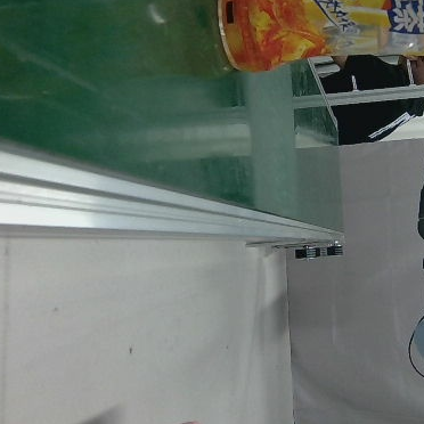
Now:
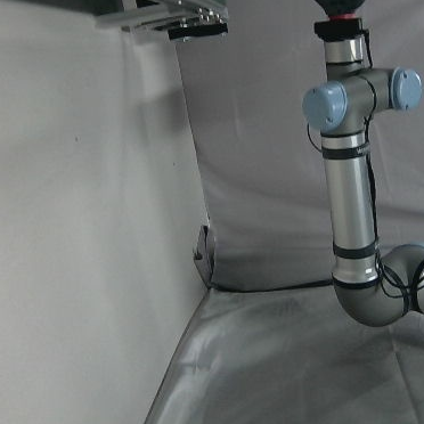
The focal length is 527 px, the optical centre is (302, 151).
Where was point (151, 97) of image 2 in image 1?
[268, 303]
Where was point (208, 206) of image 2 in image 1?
[295, 410]
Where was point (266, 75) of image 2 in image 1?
[363, 288]
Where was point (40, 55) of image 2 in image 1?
[216, 277]
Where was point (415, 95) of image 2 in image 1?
out of view
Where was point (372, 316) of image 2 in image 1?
out of view
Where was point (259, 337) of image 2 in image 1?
out of view
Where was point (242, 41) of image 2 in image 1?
[344, 255]
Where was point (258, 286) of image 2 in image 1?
out of view
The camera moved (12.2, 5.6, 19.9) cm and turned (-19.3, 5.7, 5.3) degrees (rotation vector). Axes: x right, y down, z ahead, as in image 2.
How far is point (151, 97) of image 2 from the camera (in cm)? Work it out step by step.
In image 1: (268, 303)
Lens distortion: small
Corrected for the turn = (268, 303) rotated by (19.3, -5.7, -5.3) degrees = (223, 127)
Parallax in x = 223 − 151 = 72 px
Pixels from centre = 223 − 302 = -79 px
Depth = (focal length × move right − pixels from centre × move ahead) ÷ parallax = (527 × 12.2 − (-79) × 19.9) ÷ 72 = (6429.4 − (-1572.1)) ÷ 72 = 8001.5 ÷ 72 = 111.1 cm
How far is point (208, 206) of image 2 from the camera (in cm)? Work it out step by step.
In image 1: (295, 410)
Lens distortion: small
Corrected for the turn = (295, 410) rotated by (19.3, -5.7, -5.3) degrees = (259, 217)
Parallax in x = 259 − 208 = 51 px
Pixels from centre = 259 − 302 = -43 px
Depth = (focal length × move right − pixels from centre × move ahead) ÷ parallax = (527 × 12.2 − (-43) × 19.9) ÷ 51 = (6429.4 − (-855.7)) ÷ 51 = 7285.1 ÷ 51 = 142.8 cm
